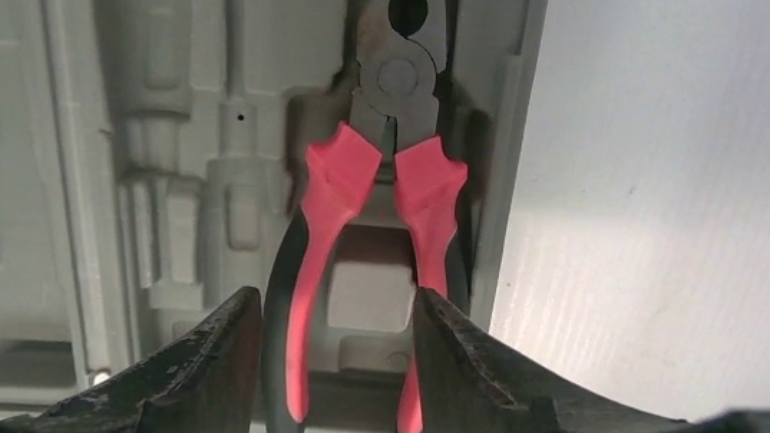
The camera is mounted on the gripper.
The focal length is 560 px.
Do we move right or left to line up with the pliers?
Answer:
right
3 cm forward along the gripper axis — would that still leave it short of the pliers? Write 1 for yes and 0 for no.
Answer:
1
